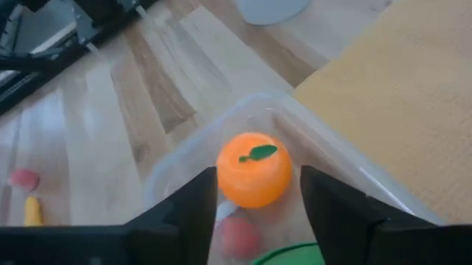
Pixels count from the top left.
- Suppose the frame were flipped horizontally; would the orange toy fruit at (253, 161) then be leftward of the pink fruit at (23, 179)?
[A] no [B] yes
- [B]
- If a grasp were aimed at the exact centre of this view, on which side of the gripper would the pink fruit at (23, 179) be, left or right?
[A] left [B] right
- [A]
